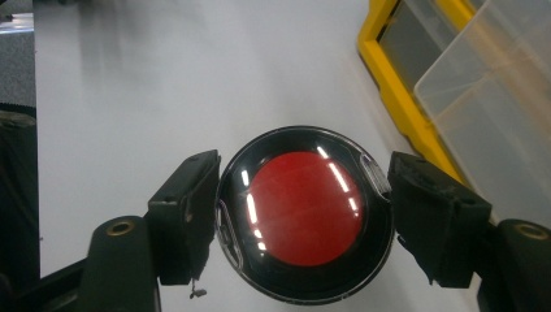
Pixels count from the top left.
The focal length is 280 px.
Can you estimate how wide the red disc @ <304, 204> actually is?
Answer: Roughly 0.033 metres.
The red disc @ <304, 204> is how far from the camera?
Answer: Looks like 0.081 metres.
